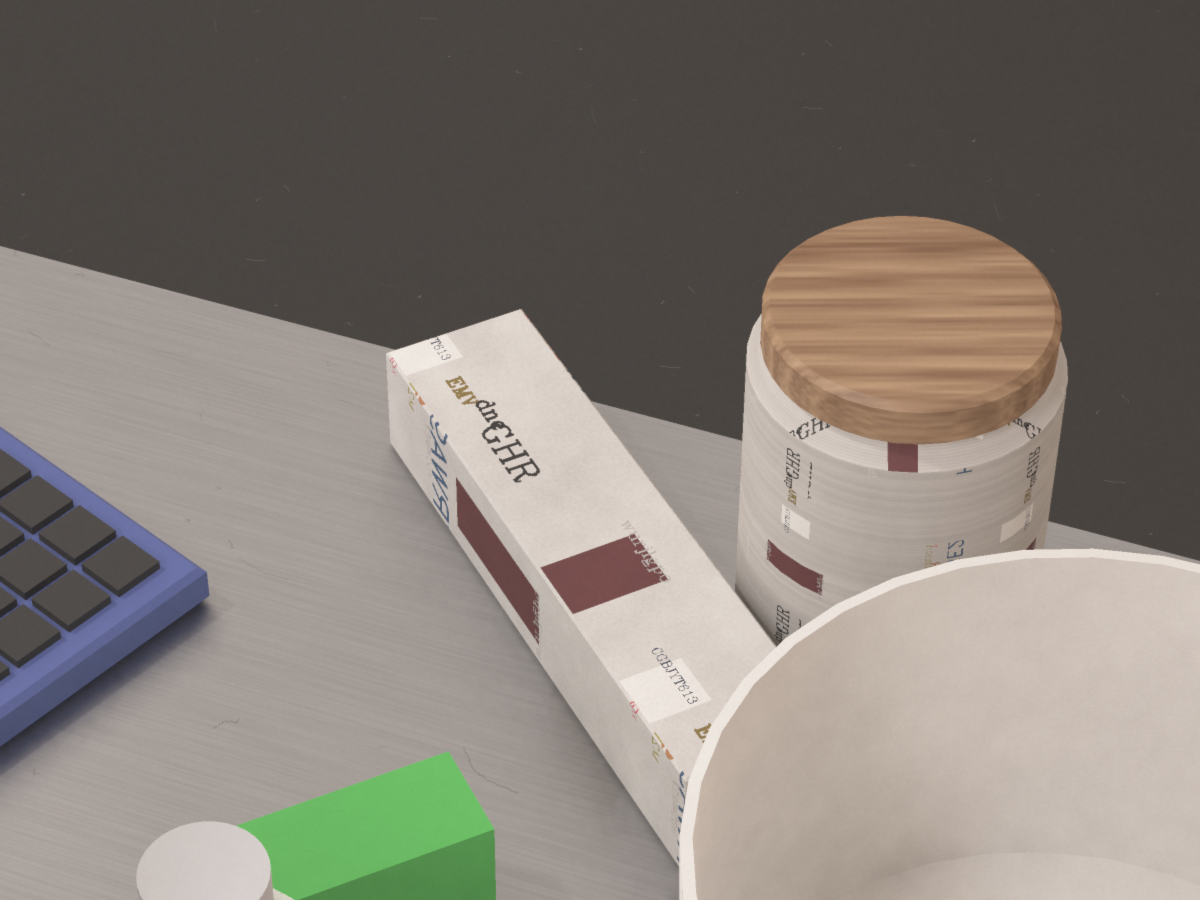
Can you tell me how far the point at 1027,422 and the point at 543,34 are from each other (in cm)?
184.0

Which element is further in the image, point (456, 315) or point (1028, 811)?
point (456, 315)

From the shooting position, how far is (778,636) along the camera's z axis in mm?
917

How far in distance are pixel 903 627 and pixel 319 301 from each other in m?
1.634

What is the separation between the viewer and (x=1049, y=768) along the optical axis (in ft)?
2.844

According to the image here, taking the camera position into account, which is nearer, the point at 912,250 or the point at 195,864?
the point at 195,864

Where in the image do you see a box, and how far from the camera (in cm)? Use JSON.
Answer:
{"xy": [576, 550], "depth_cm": 92.4}

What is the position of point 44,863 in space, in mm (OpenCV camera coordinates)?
(-152, 113, 889)

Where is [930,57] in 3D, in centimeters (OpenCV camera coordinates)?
(26.8, -31.9, 264.6)

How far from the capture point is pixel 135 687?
937mm

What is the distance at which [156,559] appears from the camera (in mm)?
951

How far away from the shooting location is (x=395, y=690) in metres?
0.937

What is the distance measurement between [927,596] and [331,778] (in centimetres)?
19.3

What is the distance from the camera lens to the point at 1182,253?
8.093ft

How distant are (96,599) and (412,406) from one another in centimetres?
11.2

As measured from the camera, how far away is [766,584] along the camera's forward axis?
35.82 inches

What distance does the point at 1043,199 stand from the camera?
98.94 inches

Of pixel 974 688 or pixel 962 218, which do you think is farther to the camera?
pixel 962 218
